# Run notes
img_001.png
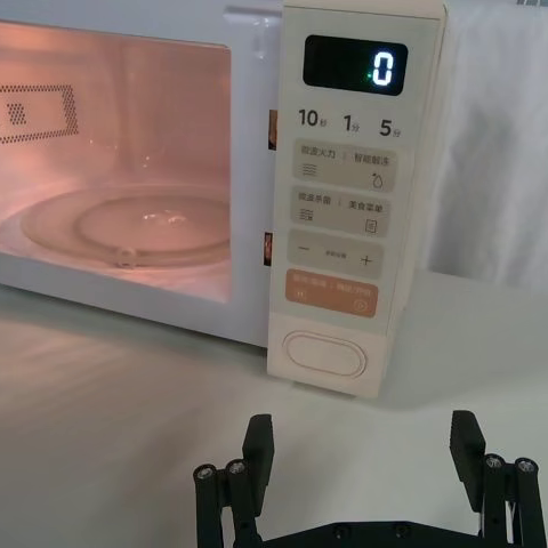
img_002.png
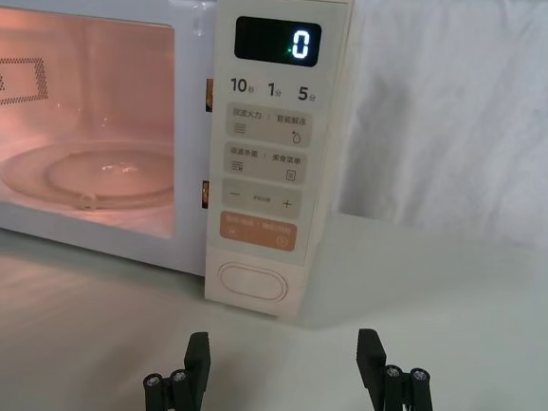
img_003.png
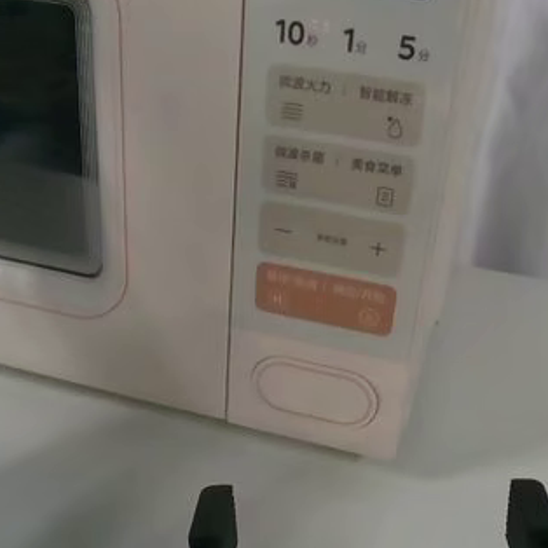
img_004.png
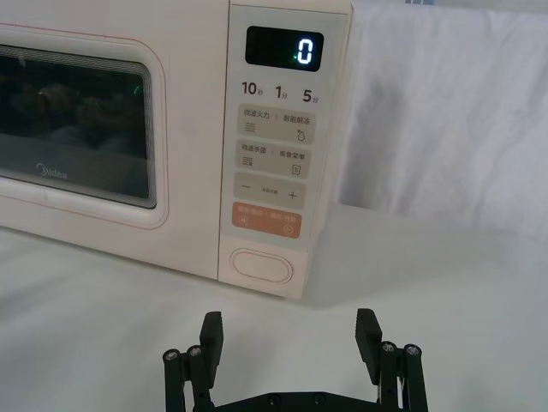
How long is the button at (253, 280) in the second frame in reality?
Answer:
58 millimeters
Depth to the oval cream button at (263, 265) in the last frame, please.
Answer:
303 millimeters
